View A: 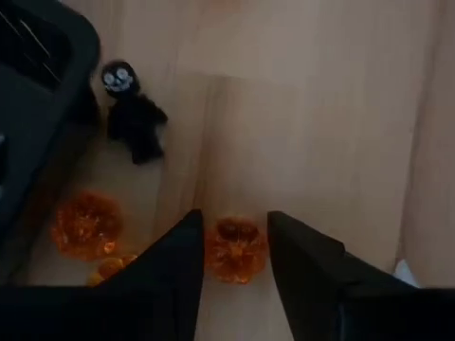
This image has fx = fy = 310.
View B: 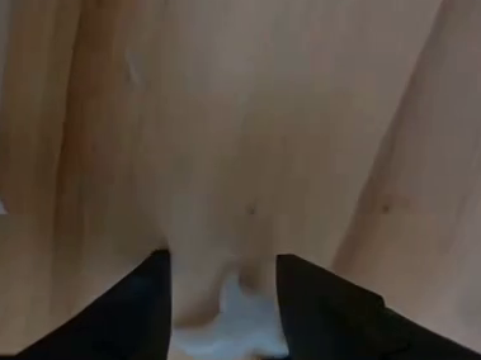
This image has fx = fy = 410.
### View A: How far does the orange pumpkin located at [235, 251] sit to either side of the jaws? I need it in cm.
0.3cm left.

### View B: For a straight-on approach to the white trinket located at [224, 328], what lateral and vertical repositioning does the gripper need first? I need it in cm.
Jog 0.2cm left and 2.1cm down.

